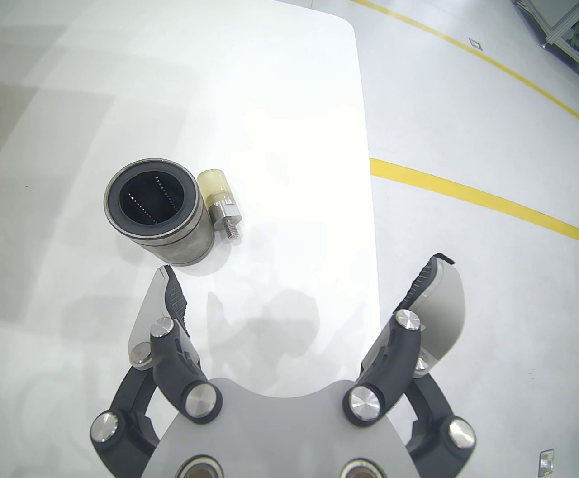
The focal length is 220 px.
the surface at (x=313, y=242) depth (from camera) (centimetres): 21
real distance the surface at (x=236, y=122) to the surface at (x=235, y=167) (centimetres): 6
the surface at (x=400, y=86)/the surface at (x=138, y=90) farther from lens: surface at (x=400, y=86)
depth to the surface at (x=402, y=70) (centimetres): 133
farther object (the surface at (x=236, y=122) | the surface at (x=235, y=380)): surface at (x=236, y=122)
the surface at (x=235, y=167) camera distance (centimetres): 22
